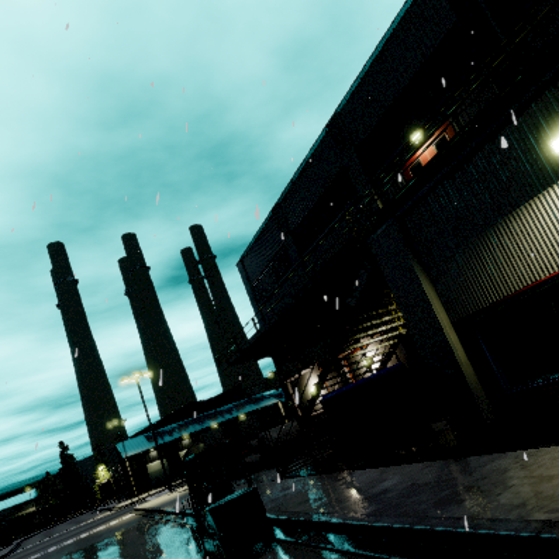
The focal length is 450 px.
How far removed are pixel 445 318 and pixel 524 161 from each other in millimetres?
3222

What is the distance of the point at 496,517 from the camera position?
488 cm

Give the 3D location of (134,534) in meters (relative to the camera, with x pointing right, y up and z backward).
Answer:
(-6.62, -11.77, -20.13)

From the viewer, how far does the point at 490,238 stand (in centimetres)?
779

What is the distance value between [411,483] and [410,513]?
179cm

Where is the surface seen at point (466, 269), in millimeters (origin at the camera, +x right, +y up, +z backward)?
(3520, 148, -8319)

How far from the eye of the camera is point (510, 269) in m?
7.55

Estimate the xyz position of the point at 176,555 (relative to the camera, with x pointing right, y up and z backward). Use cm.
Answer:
(-269, -732, -1147)

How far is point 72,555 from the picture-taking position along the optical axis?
21718 millimetres

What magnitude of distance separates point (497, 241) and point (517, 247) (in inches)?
14.7

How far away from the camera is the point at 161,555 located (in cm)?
1234

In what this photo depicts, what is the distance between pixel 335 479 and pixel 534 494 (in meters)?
7.29

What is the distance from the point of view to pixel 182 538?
13751mm

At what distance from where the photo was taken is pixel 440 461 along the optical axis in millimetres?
8868

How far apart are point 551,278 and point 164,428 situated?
68.7 meters

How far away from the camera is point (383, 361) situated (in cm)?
1548

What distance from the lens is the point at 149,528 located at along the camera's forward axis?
19.9 m

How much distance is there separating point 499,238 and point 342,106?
1682 centimetres
